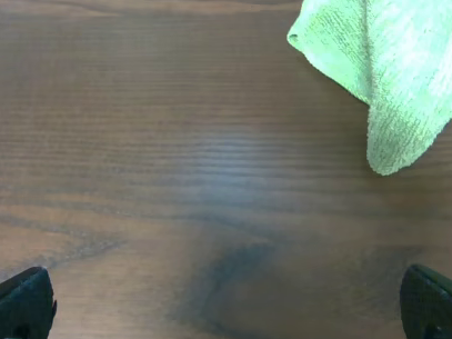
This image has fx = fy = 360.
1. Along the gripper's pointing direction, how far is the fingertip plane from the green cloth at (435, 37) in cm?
13.0 cm
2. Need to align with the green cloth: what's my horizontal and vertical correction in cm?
Right 11.4 cm / up 5.3 cm
